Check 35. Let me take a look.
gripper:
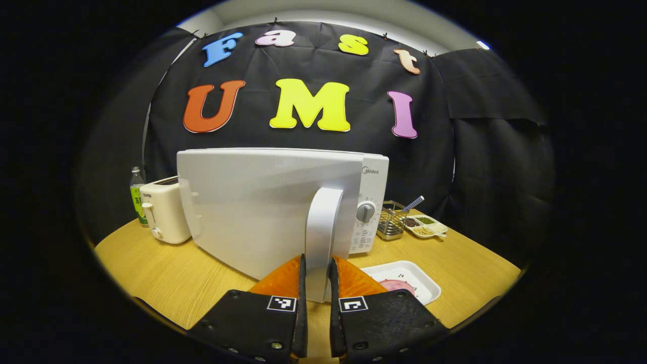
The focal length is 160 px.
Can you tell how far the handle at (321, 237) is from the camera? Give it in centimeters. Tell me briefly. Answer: Around 10.9 centimetres.
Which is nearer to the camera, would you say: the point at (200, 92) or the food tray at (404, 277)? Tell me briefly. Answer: Pretty sure it's the food tray at (404, 277).
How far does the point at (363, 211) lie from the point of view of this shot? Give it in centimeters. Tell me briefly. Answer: 28.8 centimetres.
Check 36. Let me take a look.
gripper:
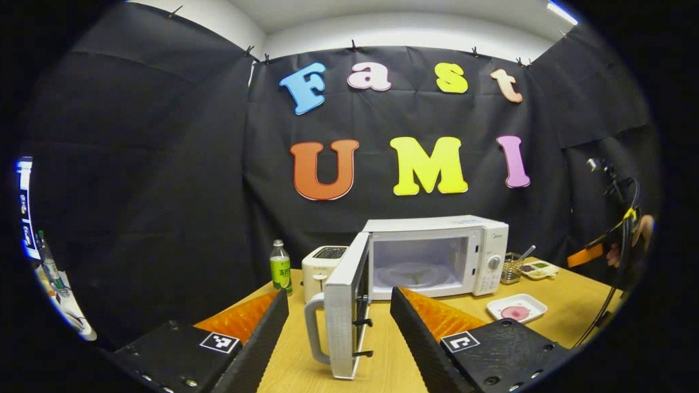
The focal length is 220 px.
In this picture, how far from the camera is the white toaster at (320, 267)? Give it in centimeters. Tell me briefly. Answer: Roughly 50.4 centimetres.
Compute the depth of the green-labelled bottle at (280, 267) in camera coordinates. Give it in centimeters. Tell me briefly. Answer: It's about 55.5 centimetres away.
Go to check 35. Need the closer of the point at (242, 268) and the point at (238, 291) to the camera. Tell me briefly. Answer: The point at (238, 291) sits closer.
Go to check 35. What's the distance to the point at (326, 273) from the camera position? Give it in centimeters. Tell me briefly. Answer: The depth is 11.8 centimetres.
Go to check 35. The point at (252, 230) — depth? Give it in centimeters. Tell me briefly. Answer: Its depth is about 15.4 centimetres.
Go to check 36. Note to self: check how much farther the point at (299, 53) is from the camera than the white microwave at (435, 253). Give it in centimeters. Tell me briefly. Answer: Looks like 36.9 centimetres.
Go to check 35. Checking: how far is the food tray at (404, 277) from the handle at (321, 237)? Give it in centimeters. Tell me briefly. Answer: I get 27.6 centimetres.
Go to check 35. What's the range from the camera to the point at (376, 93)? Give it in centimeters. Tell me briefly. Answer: It's about 63.0 centimetres away.
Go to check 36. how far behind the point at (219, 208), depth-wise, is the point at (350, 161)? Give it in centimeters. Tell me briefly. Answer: Looks like 15.9 centimetres.
